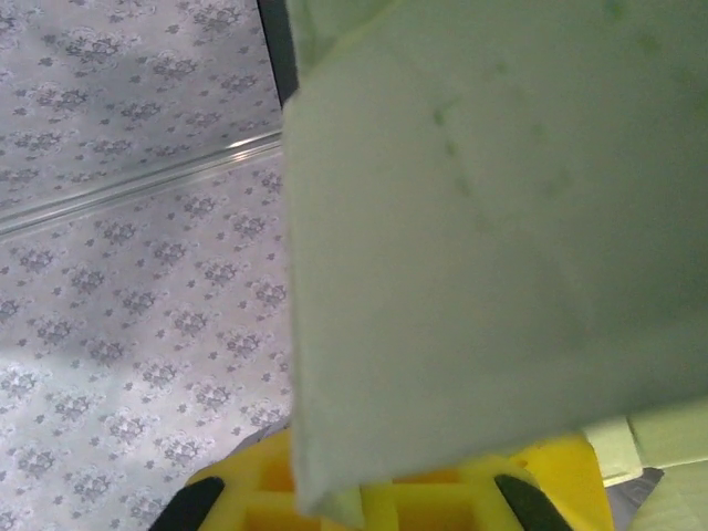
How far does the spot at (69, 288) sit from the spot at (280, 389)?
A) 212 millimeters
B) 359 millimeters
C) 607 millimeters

B

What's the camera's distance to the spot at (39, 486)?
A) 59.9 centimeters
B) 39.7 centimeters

A

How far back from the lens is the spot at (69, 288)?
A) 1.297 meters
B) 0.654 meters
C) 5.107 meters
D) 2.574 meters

B

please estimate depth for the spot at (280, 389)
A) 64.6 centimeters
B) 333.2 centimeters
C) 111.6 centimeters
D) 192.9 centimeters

A

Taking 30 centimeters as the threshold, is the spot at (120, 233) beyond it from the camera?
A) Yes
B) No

A

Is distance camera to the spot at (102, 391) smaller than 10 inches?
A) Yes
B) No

B

